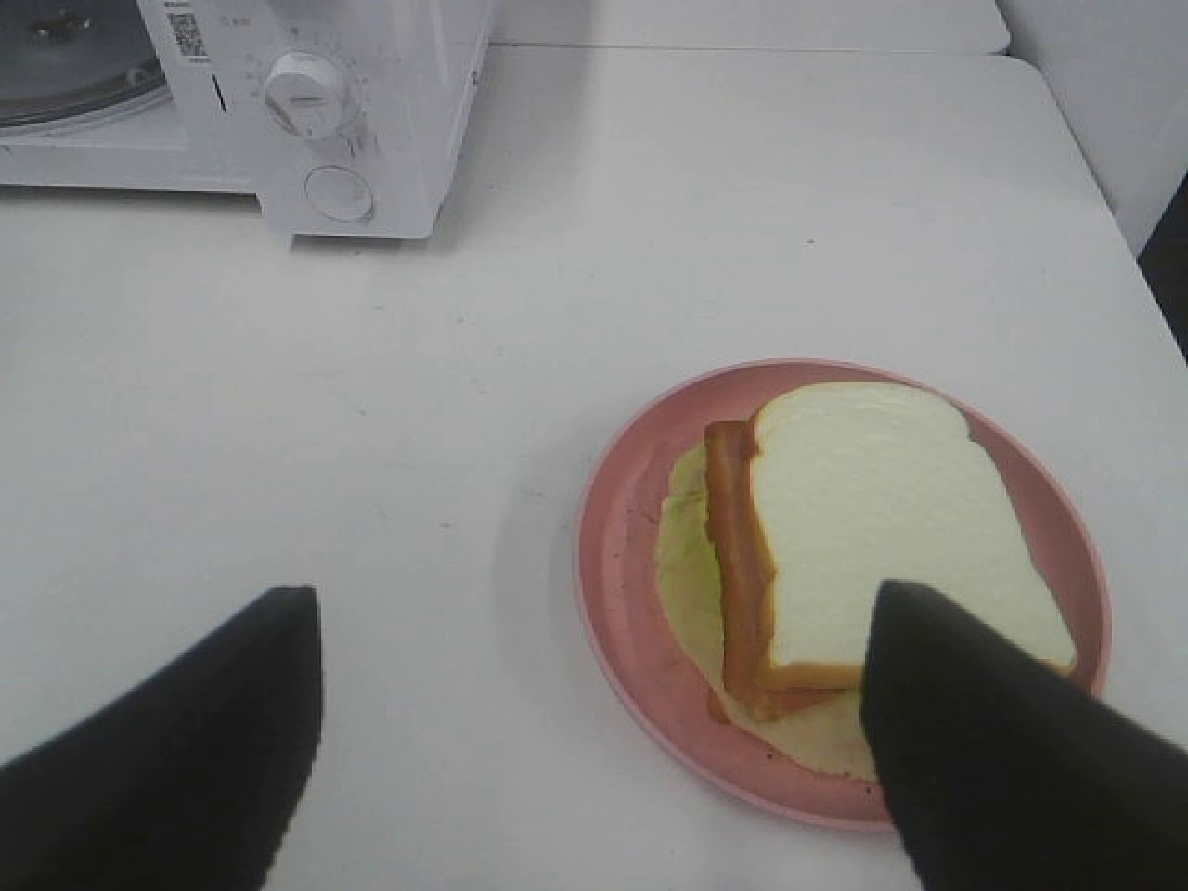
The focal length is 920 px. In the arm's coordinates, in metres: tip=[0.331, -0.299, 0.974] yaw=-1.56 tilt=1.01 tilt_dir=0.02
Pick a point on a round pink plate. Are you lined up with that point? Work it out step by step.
Round pink plate: pixel (622, 557)
Spot straight below the gripper: below the picture
Offset right in the picture ≈ 0.014 m
Offset up in the picture ≈ 0.133 m
Picture right, in the arm's axes = (cos(yaw), sin(yaw)) = (cos(-1.56), sin(-1.56)) = (0.011, -1.000)
Picture up, in the arm's axes = (-sin(yaw), cos(yaw)) = (1.000, 0.011)
Move = offset right * picture right + offset up * picture up = 0.014 * (0.011, -1.000) + 0.133 * (1.000, 0.011) = (0.133, -0.013) m
Target = tip + move = (0.331, -0.299) + (0.133, -0.013) = (0.464, -0.312) m
Distance to move = sqrt(0.133^2 + (-0.013)^2) = 0.134 m
Lined up (within 0.02 m)? 0.134 >= 0.02, so no
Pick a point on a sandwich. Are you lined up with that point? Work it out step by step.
Sandwich: pixel (893, 520)
Spot straight below the gripper: below the picture
Offset right in the picture ≈ 0.113 m
Offset up in the picture ≈ 0.126 m
Picture right, in the arm's axes = (cos(yaw), sin(yaw)) = (cos(-1.56), sin(-1.56)) = (0.011, -1.000)
Picture up, in the arm's axes = (-sin(yaw), cos(yaw)) = (1.000, 0.011)
Move = offset right * picture right + offset up * picture up = 0.113 * (0.011, -1.000) + 0.126 * (1.000, 0.011) = (0.127, -0.112) m
Target = tip + move = (0.331, -0.299) + (0.127, -0.112) = (0.458, -0.411) m
Distance to move = sqrt(0.127^2 + (-0.112)^2) = 0.169 m
Lined up (within 0.02 m)? 0.169 >= 0.02, so no
